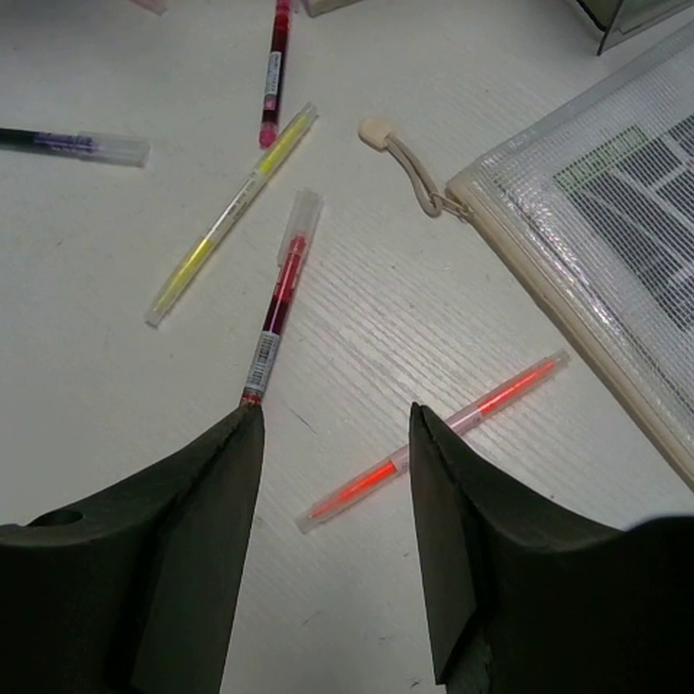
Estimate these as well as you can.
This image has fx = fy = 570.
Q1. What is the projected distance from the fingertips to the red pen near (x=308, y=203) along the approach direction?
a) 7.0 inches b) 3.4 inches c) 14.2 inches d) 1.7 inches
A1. a

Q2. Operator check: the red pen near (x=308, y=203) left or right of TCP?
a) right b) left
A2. b

